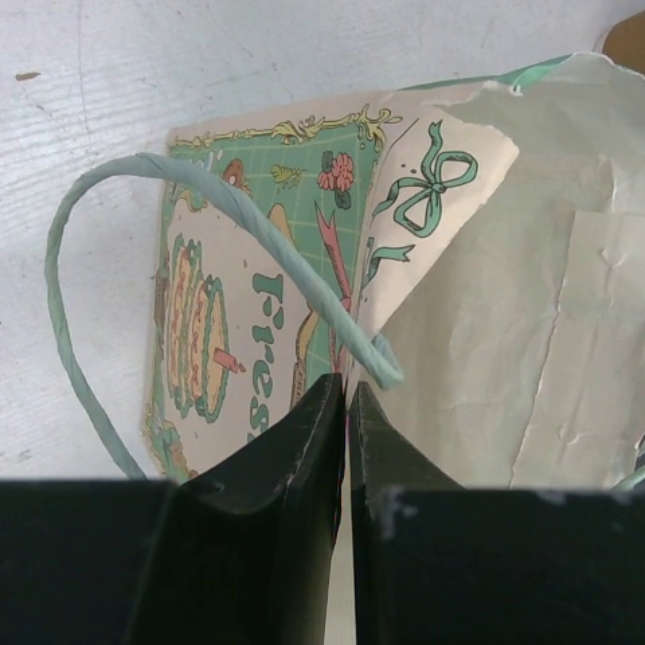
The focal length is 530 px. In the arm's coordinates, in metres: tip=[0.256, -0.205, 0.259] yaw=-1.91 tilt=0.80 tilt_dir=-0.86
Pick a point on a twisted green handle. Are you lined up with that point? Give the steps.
Twisted green handle: pixel (58, 290)
Where the gripper would land if lowered vertically: (315, 368)
Error right in the picture: about -0.085 m
Error up in the picture: about 0.002 m
Picture right, in the arm's axes = (cos(yaw), sin(yaw)) = (cos(-1.91), sin(-1.91)) = (-0.333, -0.943)
Picture up, in the arm's axes = (-sin(yaw), cos(yaw)) = (0.943, -0.333)
Move = error right * picture right + error up * picture up = -0.085 * (-0.333, -0.943) + 0.002 * (0.943, -0.333) = (0.030, 0.079) m
Target = tip + move = (0.256, -0.205) + (0.030, 0.079) = (0.286, -0.126) m
Length of the move = sqrt(0.030^2 + 0.079^2) = 0.085 m
Lined up (within 0.02 m)? 0.085 >= 0.02, so no
